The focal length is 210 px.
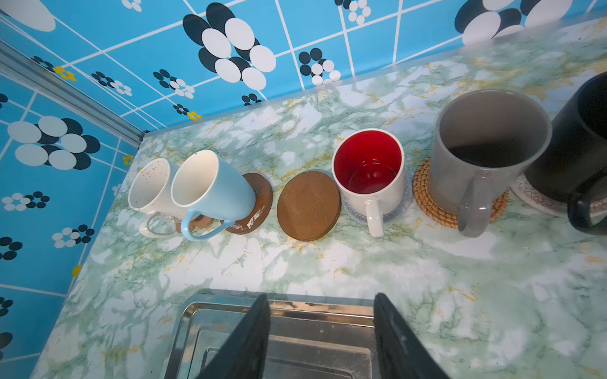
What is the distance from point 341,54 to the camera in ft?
1.409

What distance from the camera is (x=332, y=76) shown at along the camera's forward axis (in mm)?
471

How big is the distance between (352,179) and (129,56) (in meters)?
0.553

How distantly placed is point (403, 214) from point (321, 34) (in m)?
0.343

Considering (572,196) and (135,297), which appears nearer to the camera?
(572,196)

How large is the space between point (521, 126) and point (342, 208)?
0.713 feet

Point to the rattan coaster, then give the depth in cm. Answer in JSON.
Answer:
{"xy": [427, 196], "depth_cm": 28.9}

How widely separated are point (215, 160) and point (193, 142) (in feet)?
0.942

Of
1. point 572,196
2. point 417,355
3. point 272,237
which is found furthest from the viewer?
point 272,237

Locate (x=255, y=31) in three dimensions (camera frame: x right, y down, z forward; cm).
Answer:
(-12.5, -27.3, 40.4)

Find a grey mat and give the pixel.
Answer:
[351, 212]

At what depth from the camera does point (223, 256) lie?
1.205ft

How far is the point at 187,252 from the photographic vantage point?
0.400m

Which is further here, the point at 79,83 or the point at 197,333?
the point at 79,83

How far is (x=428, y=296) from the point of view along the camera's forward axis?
24.7cm

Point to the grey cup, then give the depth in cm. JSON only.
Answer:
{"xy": [486, 154], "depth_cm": 24.5}

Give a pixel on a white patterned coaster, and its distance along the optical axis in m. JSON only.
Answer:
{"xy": [538, 200], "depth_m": 0.243}

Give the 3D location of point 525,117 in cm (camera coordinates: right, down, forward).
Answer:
(18.0, -5.5, 18.7)

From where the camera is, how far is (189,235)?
0.924 feet

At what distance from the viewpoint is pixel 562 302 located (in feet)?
0.683

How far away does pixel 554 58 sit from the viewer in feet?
1.014
